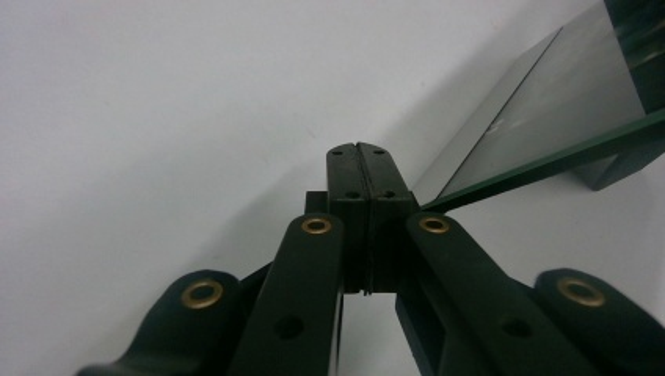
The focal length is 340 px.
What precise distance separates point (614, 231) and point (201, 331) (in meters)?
0.200

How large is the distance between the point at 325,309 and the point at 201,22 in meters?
0.171

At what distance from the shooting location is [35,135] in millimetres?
121

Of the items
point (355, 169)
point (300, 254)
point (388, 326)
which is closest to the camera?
point (300, 254)

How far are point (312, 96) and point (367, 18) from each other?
84mm

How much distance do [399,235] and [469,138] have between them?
0.117 m

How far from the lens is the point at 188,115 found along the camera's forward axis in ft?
0.465

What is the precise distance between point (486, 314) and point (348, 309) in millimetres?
73

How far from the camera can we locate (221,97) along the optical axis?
0.151 meters

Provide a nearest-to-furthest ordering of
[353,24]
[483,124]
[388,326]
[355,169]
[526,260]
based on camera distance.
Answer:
[355,169] → [388,326] → [526,260] → [483,124] → [353,24]

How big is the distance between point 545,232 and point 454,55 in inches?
4.77

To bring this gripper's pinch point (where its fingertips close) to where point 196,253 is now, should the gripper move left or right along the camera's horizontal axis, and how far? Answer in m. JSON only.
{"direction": "left", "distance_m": 0.051}

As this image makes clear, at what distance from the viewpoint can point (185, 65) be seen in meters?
0.156

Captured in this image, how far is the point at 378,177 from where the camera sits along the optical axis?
88mm

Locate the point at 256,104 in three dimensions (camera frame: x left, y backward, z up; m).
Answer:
(0.034, -0.153, 0.038)

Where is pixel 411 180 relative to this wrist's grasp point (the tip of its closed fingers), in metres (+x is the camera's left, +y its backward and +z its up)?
(-0.031, -0.045, -0.001)

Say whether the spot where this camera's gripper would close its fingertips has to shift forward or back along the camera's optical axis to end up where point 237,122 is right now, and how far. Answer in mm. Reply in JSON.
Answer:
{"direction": "forward", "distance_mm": 38}

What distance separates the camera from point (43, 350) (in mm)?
92

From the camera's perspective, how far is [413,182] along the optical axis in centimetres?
15.3

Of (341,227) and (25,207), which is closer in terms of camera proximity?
(341,227)

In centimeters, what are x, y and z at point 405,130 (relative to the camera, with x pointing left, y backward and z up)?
(-3.6, -16.9, 2.9)

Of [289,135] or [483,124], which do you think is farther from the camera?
[483,124]

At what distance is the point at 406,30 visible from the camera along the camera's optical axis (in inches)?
8.48

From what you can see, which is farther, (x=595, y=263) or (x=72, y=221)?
(x=595, y=263)

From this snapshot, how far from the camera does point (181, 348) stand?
0.159 ft

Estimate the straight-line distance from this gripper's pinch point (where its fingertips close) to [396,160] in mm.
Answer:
56

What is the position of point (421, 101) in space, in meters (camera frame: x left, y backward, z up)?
(-0.048, -0.184, 0.047)
